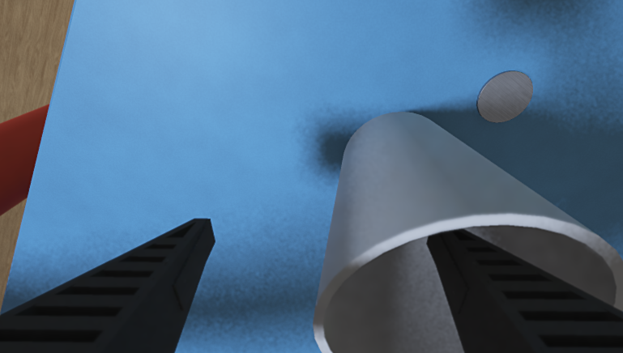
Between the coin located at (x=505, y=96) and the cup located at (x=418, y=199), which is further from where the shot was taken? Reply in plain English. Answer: The coin lies farther out.
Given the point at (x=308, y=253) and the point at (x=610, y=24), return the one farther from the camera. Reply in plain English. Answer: Farther: the point at (x=308, y=253)
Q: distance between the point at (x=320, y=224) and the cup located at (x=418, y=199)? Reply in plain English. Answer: Close to 5.0 in.
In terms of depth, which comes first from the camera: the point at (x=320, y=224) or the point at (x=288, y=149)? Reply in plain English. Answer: The point at (x=288, y=149) is closer.
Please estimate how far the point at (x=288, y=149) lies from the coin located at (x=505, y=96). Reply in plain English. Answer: Around 4.5 in.
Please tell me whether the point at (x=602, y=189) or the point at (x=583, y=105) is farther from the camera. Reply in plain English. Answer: Probably the point at (x=602, y=189).
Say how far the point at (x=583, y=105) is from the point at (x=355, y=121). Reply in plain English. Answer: It comes to 4.5 in.
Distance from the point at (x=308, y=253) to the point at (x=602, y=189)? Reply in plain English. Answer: Looks like 7.3 in.
